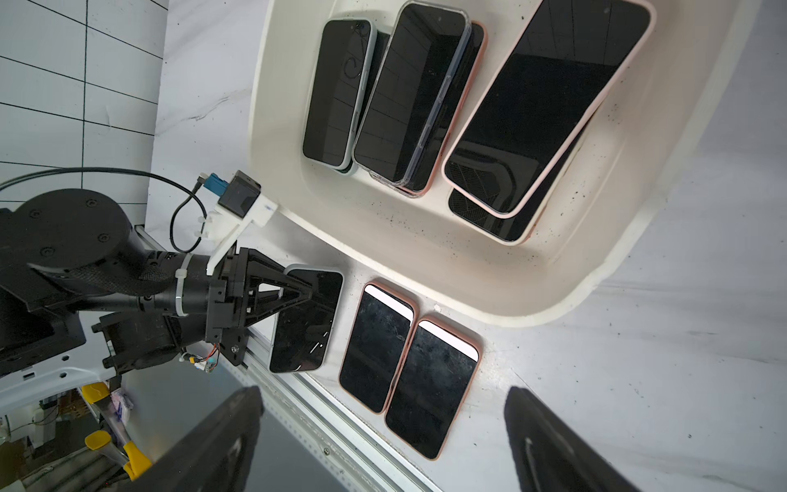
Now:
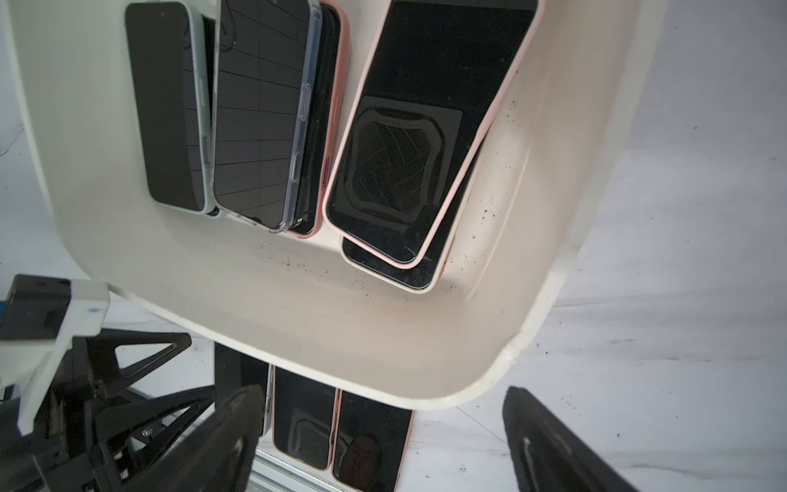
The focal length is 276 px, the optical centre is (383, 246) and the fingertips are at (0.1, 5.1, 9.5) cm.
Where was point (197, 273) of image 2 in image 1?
[323, 208]
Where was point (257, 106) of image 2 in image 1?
[393, 98]
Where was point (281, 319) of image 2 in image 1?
[386, 250]
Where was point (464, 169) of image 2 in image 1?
[565, 145]
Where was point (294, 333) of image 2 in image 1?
[396, 260]
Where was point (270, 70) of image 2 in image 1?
[410, 74]
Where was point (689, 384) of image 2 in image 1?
[776, 392]
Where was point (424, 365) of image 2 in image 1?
[504, 301]
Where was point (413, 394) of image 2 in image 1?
[496, 312]
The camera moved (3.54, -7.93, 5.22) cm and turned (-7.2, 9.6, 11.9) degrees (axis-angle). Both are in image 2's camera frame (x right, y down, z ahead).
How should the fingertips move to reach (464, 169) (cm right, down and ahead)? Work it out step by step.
Match in image 1: (565, 145)
Lens distortion: small
With the camera's turn undone = (565, 145) rotated by (7.2, -9.6, -11.9) degrees = (487, 84)
Shift in y = 84 − 169 = -85 px
Pixels from centre = 84 − 246 = -162 px
Depth = (focal length × move down − pixels from centre × move ahead) / shift = (276 × (-7.93) − (-162) × 5.22) / (-85) = (-2188.68 − (-845.64)) / (-85) = -1343.04 / (-85) = 15.8 cm
Right of the camera ≈ 4.6 cm
Down from the camera ≈ -4.1 cm
From the fingertips = (right, down, depth) − fingertips = (4.6, -4.1, 15.8) − (0.1, 5.1, 9.5) = (4.5, -9.2, 6.3) cm
Would the fingertips close on that exact spot? no
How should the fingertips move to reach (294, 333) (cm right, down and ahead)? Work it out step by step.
Match in image 1: (396, 260)
Lens distortion: small
With the camera's turn undone = (396, 260) rotated by (7.2, -9.6, -11.9) degrees = (349, 227)
Shift in y = 227 − 333 = -106 px
Pixels from centre = 227 − 246 = -19 px
Depth = (focal length × move down − pixels from centre × move ahead) / shift = (276 × (-7.93) − (-19) × 5.22) / (-106) = (-2188.68 − (-99.18)) / (-106) = -2089.5 / (-106) = 19.7 cm
Right of the camera ≈ -6.4 cm
Down from the camera ≈ 5.8 cm
From the fingertips = (right, down, depth) − fingertips = (-6.4, 5.8, 19.7) − (0.1, 5.1, 9.5) = (-6.5, 0.7, 10.2) cm
Would the fingertips close on that exact spot? no
